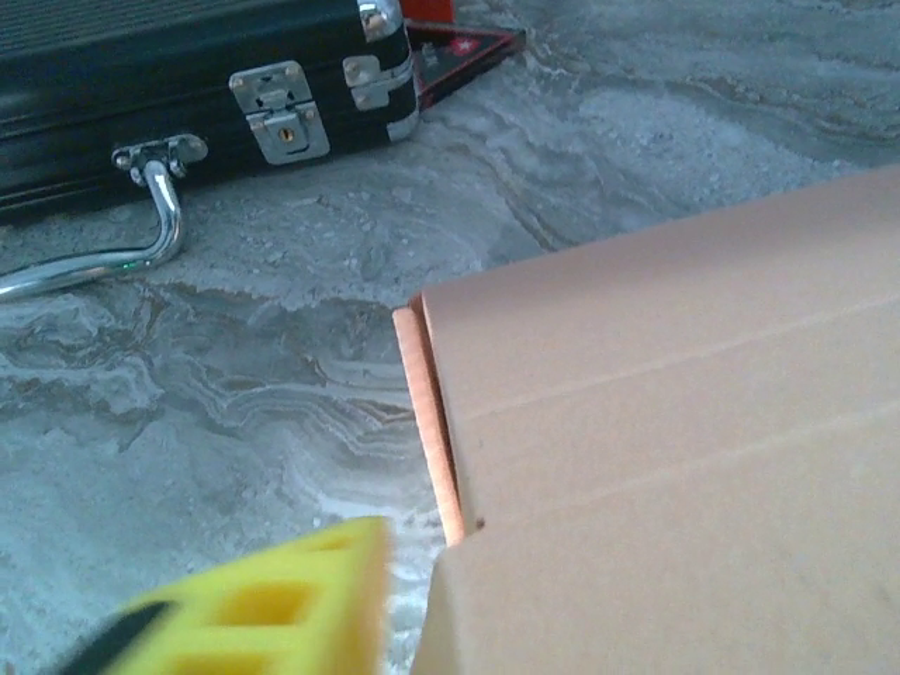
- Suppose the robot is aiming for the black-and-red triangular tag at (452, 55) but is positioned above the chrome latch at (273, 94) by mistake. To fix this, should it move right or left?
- Right
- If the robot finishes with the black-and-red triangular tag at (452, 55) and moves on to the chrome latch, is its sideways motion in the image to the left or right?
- Left
